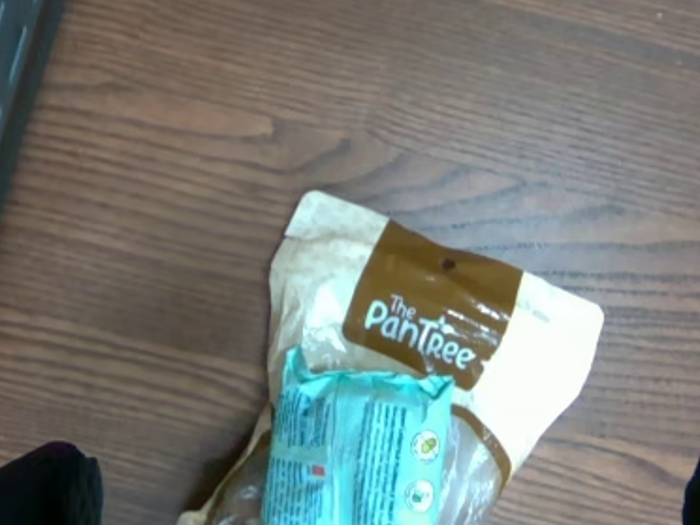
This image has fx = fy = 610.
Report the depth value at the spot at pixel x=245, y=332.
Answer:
Around 305 millimetres.
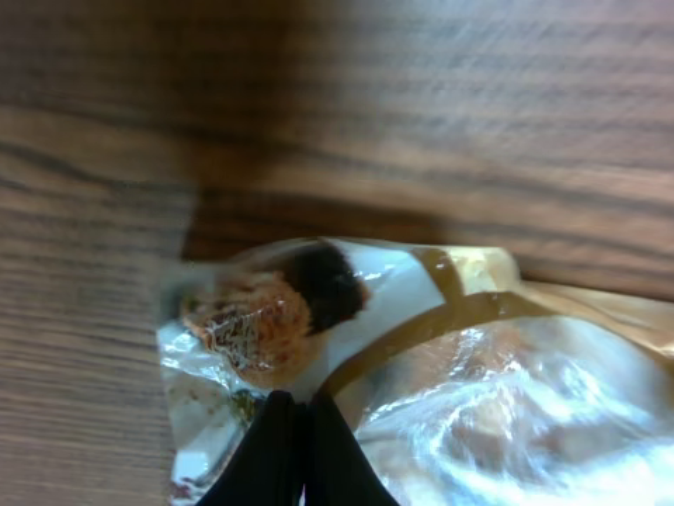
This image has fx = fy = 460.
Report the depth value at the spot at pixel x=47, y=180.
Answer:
Around 89 millimetres.
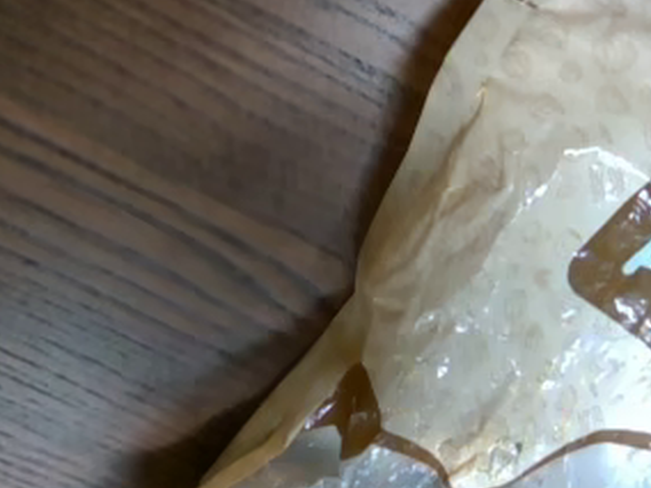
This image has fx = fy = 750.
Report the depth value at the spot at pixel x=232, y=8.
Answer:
Around 153 millimetres.
